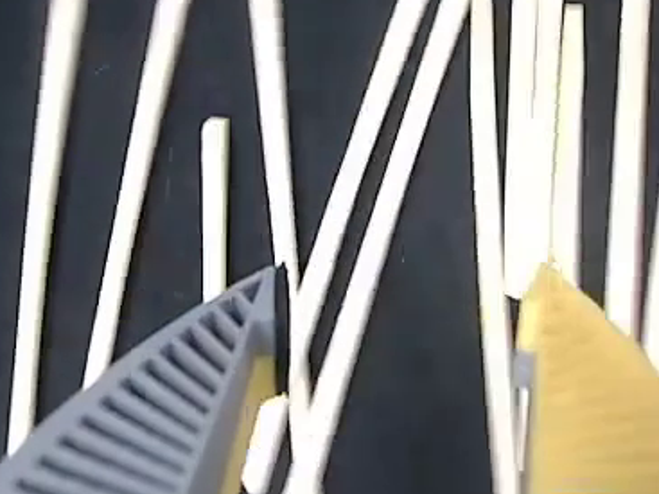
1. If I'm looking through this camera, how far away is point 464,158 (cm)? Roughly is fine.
19 cm
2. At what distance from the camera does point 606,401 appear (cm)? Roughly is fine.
10 cm
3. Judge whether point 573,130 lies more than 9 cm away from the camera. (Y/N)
Y
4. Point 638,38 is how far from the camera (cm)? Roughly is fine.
18 cm
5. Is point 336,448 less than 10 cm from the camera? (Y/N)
N
